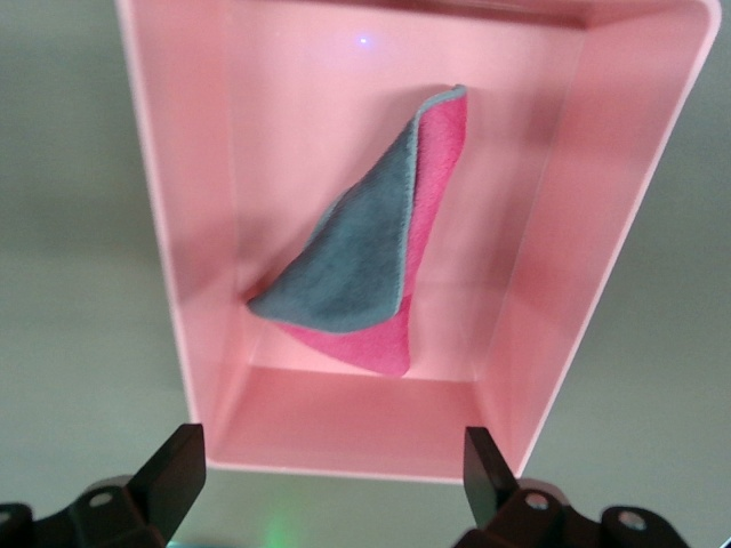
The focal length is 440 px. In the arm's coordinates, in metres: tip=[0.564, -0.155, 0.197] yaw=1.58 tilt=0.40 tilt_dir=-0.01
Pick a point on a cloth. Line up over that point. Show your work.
Cloth: pixel (366, 268)
Where the gripper would land: (352, 241)
Offset right in the picture ≈ 0.010 m
Offset up in the picture ≈ -0.019 m
Picture right, in the arm's axes = (cos(yaw), sin(yaw)) = (cos(1.58), sin(1.58)) = (-0.009, 1.000)
Picture up, in the arm's axes = (-sin(yaw), cos(yaw)) = (-1.000, -0.009)
Move = offset right * picture right + offset up * picture up = 0.010 * (-0.009, 1.000) + (-0.019) * (-1.000, -0.009) = (0.019, 0.010) m
Target = tip + move = (0.564, -0.155) + (0.019, 0.010) = (0.583, -0.145) m
Length of the move = sqrt(0.019^2 + 0.010^2) = 0.021 m
Lined up to begin with (within 0.02 m)? 0.021 >= 0.02, so no
